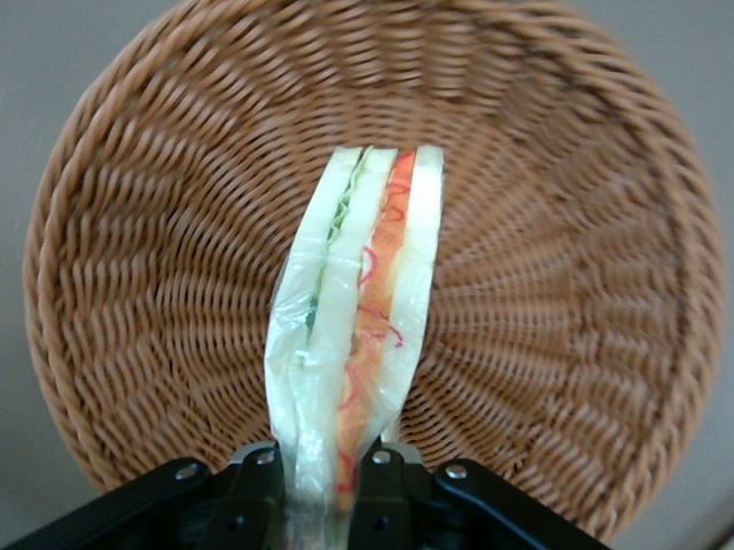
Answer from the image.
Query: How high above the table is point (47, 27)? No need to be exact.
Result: ~0.00 metres
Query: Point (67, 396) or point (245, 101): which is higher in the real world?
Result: point (67, 396)
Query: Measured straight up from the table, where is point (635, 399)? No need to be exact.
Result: ~0.04 metres
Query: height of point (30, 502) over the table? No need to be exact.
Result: ~0.00 metres
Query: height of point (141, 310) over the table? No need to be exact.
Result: ~0.02 metres
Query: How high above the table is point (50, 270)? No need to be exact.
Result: ~0.05 metres
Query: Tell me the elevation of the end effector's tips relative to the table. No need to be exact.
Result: ~0.08 metres
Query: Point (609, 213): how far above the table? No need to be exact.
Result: ~0.03 metres
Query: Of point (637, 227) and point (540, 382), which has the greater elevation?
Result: point (637, 227)
